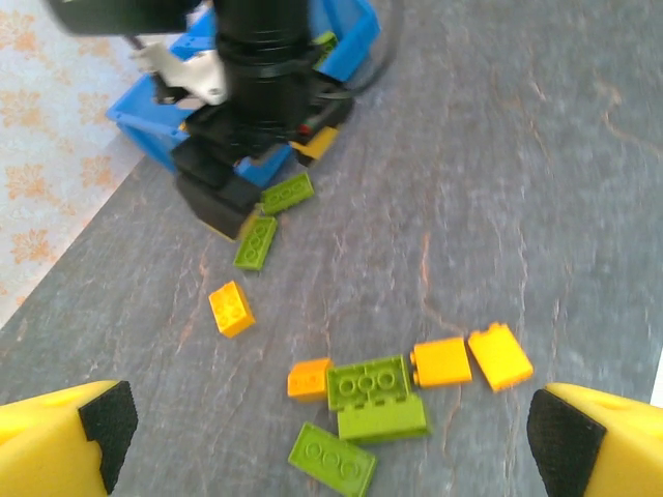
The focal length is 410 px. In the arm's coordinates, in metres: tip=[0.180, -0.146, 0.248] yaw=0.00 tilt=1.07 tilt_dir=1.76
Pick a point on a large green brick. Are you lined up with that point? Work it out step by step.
Large green brick: pixel (339, 465)
Spot straight below the gripper: (447, 479)
Gap right in the image ≈ -0.076 m
Gap up in the image ≈ 0.011 m
Image right, in the arm's axes = (cos(yaw), sin(yaw)) = (cos(0.00), sin(0.00)) = (1.000, 0.000)
Image up, in the arm's axes = (-sin(yaw), cos(yaw)) = (0.000, 1.000)
Move = gap right × image right + gap up × image up = -0.076 × (1.000, 0.000) + 0.011 × (0.000, 1.000) = (-0.076, 0.011) m
Target = tip + move = (0.180, -0.146) + (-0.076, 0.011) = (0.104, -0.135) m
Distance to move = √((-0.076)² + 0.011²) = 0.077 m
Lined up (within 0.02 m)? 0.077 ≥ 0.02, so no
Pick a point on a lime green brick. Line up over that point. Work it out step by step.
Lime green brick: pixel (256, 243)
Spot straight below the gripper: (447, 479)
Gap right in the image ≈ -0.171 m
Gap up in the image ≈ 0.235 m
Image right, in the arm's axes = (cos(yaw), sin(yaw)) = (cos(0.00), sin(0.00)) = (1.000, 0.000)
Image up, in the arm's axes = (-sin(yaw), cos(yaw)) = (0.000, 1.000)
Move = gap right × image right + gap up × image up = -0.171 × (1.000, 0.000) + 0.235 × (0.000, 1.000) = (-0.171, 0.235) m
Target = tip + move = (0.180, -0.146) + (-0.171, 0.235) = (0.009, 0.089) m
Distance to move = √((-0.171)² + 0.235²) = 0.291 m
Lined up before moving (within 0.02 m)? 0.291 ≥ 0.02, so no
